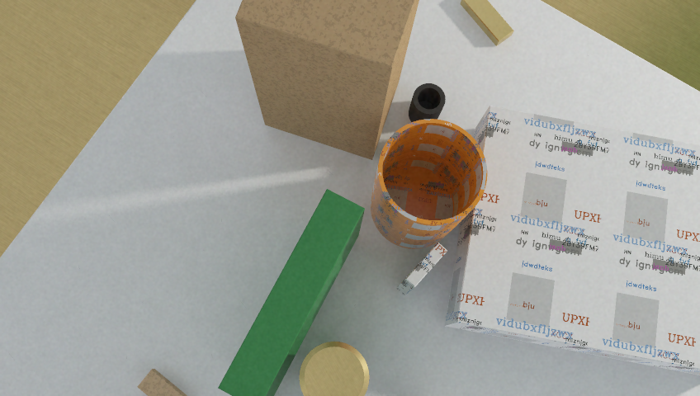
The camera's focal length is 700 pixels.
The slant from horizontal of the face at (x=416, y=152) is 89 deg.
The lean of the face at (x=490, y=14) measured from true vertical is 90 deg.
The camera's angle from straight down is 13 deg.
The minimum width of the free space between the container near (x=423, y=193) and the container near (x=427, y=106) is 1.5 inches.
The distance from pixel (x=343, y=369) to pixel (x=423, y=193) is 9.0 inches.
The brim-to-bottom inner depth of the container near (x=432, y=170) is 5.2 inches.
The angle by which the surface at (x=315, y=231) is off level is 0 deg.
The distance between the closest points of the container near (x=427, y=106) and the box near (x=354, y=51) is 0.7 inches.
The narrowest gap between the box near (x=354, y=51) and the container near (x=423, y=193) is 0.7 inches.
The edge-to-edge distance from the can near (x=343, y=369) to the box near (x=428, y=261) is 2.9 inches.
